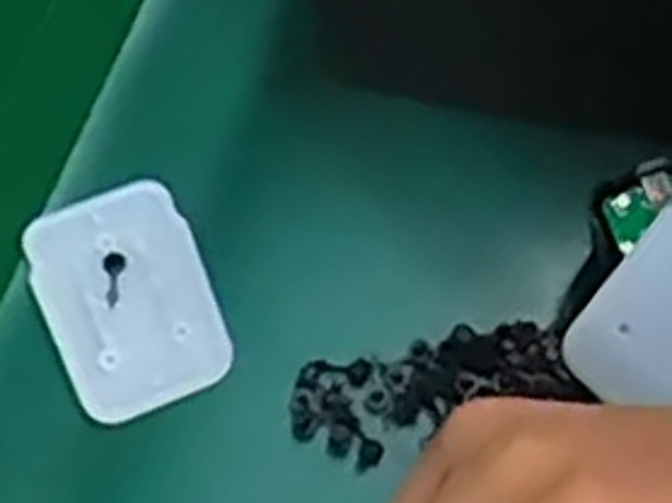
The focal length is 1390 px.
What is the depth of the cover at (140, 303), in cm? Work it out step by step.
Endpoints: (84, 199), (168, 406)
Real span: about 6.4 cm
Apparent span = sqrt((168 - 84)^2 + (406 - 199)^2) = 223 px
Distance from the camera = focal length * real span / apparent span = 1390 * 6.4 / 223 = 39.9 cm
